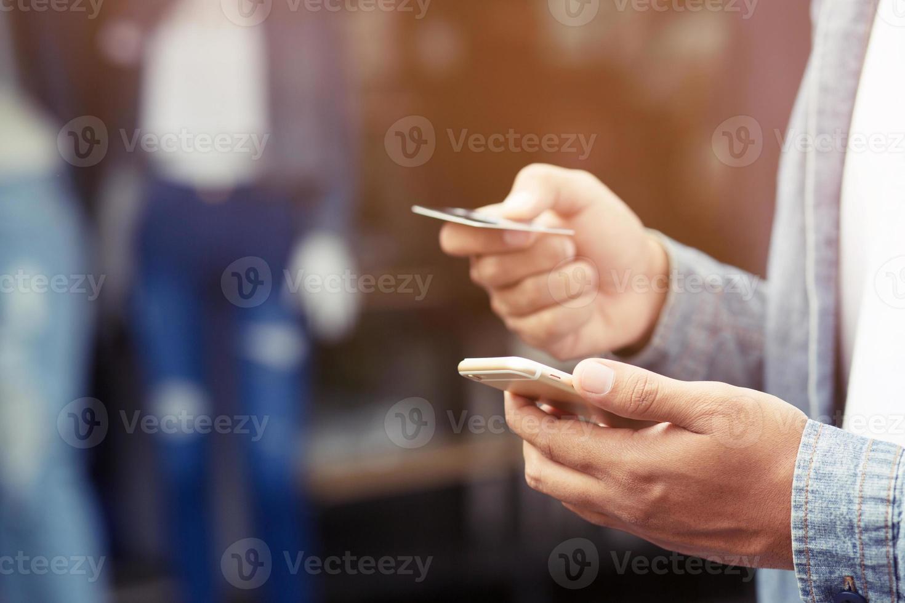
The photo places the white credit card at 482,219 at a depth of 532mm.
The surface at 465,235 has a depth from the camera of 581mm.
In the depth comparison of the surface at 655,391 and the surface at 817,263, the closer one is the surface at 655,391.
